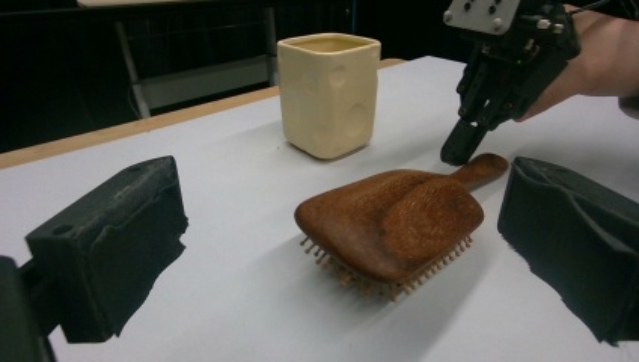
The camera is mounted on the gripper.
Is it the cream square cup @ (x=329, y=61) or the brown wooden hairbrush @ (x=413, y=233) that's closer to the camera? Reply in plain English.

The nearer one is the brown wooden hairbrush.

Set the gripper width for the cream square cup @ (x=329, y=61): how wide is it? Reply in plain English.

Approximately 3.8 inches.

